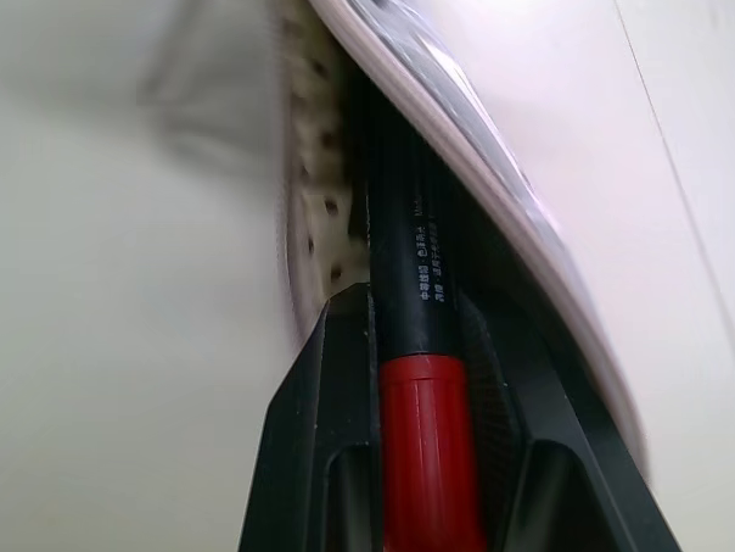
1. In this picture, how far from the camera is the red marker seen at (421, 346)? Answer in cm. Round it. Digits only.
8
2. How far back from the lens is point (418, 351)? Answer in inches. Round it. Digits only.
3
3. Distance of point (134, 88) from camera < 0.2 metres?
Yes
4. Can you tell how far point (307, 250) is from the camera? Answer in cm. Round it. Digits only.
11
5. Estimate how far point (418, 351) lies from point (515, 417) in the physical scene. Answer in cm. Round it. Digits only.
2
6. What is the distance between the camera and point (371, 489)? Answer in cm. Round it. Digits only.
6
